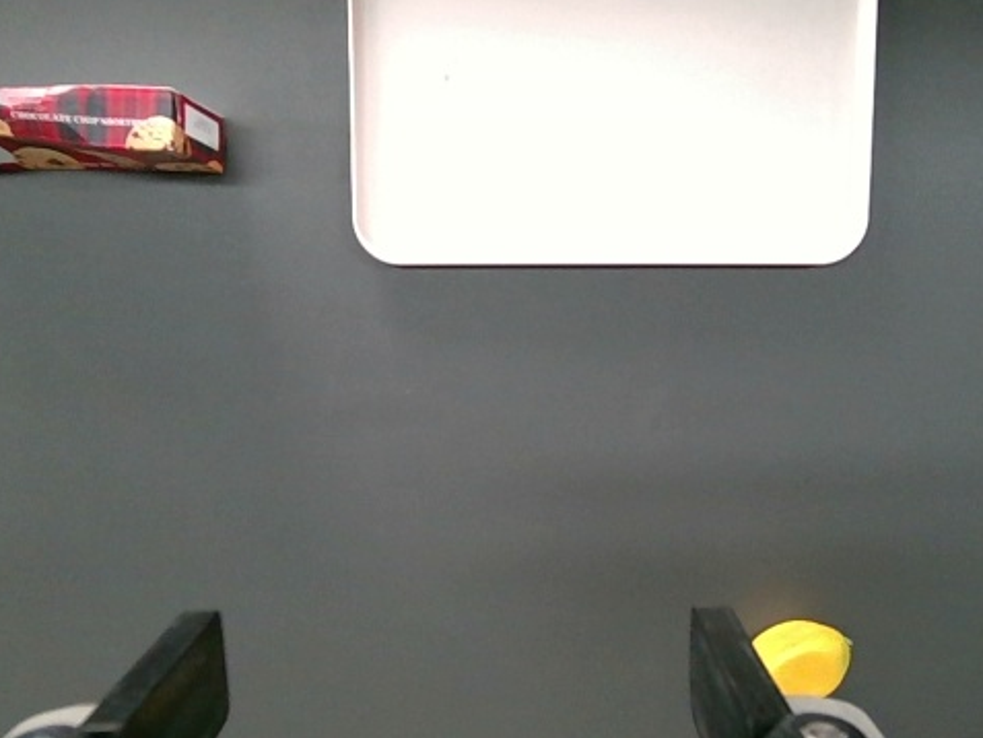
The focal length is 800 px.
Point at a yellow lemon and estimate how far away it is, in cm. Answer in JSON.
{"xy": [802, 650], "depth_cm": 59.3}
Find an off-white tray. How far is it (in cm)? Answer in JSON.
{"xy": [613, 75], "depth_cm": 56.9}
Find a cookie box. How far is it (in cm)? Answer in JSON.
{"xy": [42, 130], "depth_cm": 51.4}
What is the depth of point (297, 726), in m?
0.626
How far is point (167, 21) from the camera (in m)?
0.568
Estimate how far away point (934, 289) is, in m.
0.584
